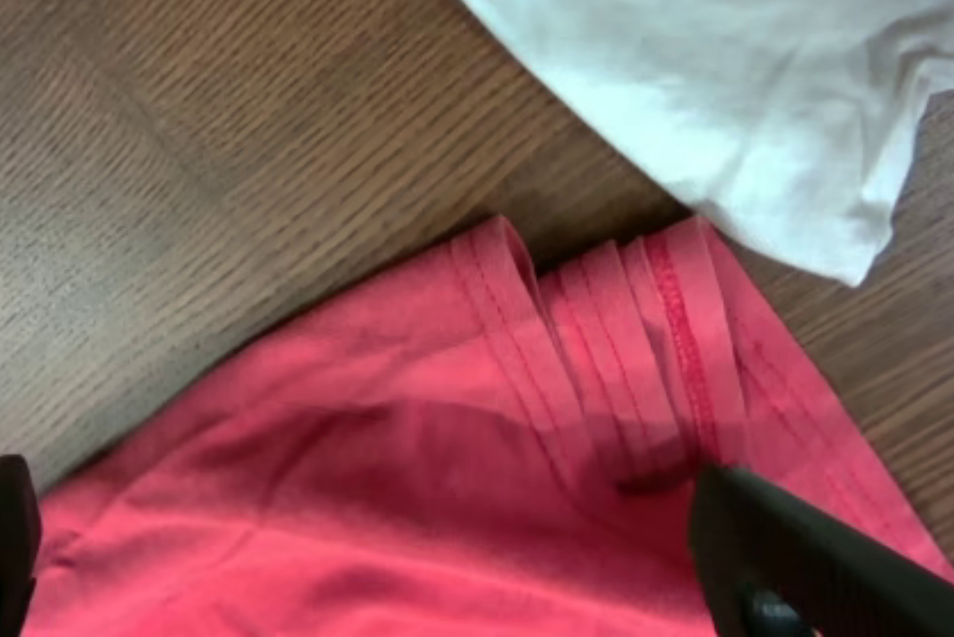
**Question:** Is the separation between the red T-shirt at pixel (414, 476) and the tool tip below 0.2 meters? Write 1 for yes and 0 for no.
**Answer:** 1

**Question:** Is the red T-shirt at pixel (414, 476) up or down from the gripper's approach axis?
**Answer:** down

